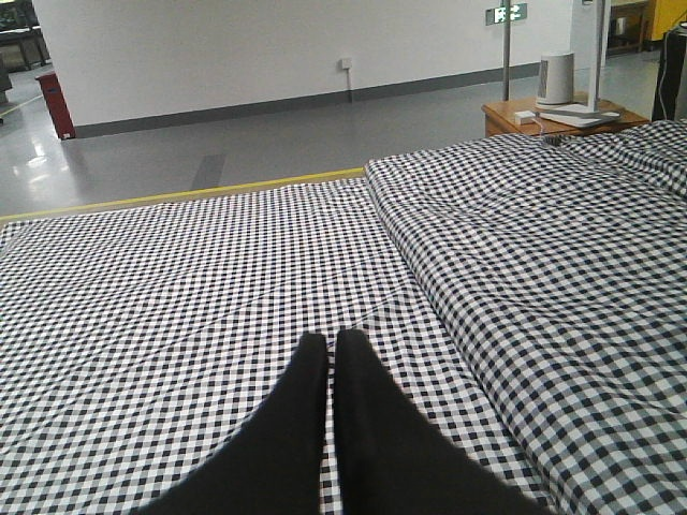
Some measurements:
Depth reading at point column 456, row 162? [m] A rough figure will do. Answer: around 1.3 m
In this picture, how far from the camera is point column 334, row 49? [m] A rough figure will do. Answer: around 4.6 m
What is the depth value of point column 224, row 167? [m] A rough figure will do. Answer: around 3.5 m
Roughly how much farther back than point column 418, row 374 is point column 557, row 173? [m] A rough figure will do. Answer: around 0.4 m
What's the camera's distance to point column 96, row 89? [m] A rough figure will do. Answer: around 4.5 m
What is the distance between the camera and point column 590, row 462? [m] A rough figure will do. Answer: around 0.5 m
